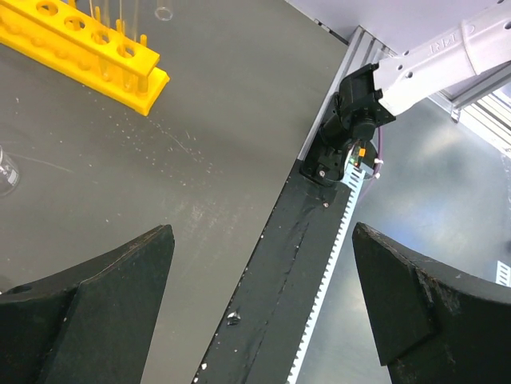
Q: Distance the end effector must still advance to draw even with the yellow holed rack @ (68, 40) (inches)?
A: 12.3
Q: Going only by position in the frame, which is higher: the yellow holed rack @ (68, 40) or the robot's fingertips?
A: the yellow holed rack @ (68, 40)
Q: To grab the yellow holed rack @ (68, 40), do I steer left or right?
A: left
